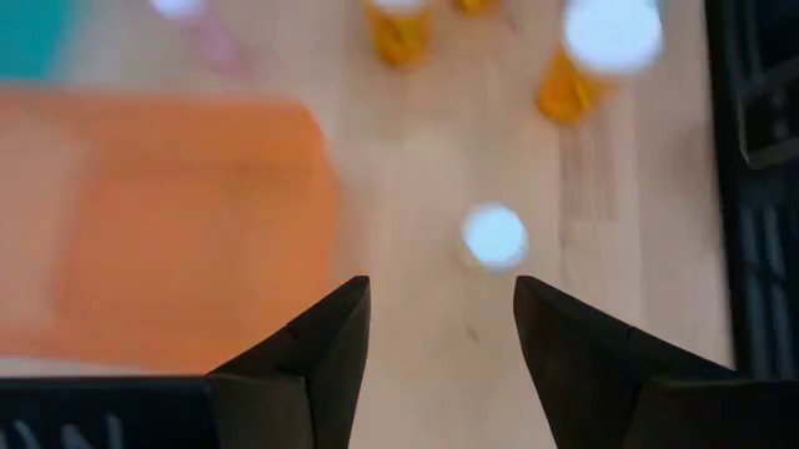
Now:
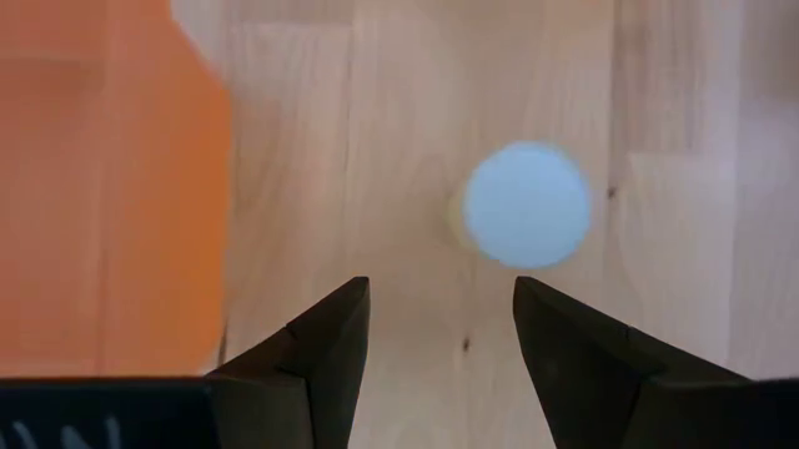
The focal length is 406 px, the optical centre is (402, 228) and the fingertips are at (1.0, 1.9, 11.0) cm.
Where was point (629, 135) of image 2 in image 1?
[572, 208]
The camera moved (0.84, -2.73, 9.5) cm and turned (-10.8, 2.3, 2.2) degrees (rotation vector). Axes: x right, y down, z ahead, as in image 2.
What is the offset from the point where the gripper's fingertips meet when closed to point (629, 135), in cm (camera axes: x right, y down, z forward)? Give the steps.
Match in image 1: (572, 208)
Lens distortion: small
Corrected for the turn = (572, 208) rotated by (10.8, -2.3, -2.2) degrees = (555, 124)
Parallax in x = 555 - 629 = -74 px
Pixels from centre = 555 - 402 = 153 px
Depth = (focal length * move right - pixels from centre * move ahead) / parallax = (406 * 0.84 - 153 * 9.5) / (-74) = (341.04 - 1453.5) / (-74) = -1112.46 / (-74) = 15.0 cm
Right of the camera = (x - centre x) * depth / focal length = (629 - 402) * 15.0 / 406 = 8.4 cm
Down from the camera = (y - centre y) * depth / focal length = (135 - 228) * 15.0 / 406 = -3.4 cm
From the fingertips = (right, down, depth) - fingertips = (8.4, -3.4, 15.0) - (1.0, 1.9, 11.0) = (7.4, -5.3, 4.0) cm
Would the fingertips close on that exact spot? no
